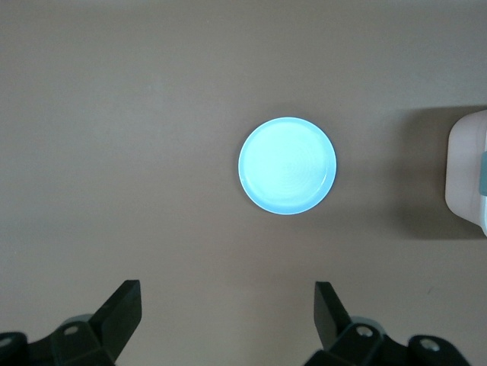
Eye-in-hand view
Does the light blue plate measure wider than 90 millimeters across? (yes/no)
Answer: yes
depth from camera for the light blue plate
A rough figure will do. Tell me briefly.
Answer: That's 571 millimeters.
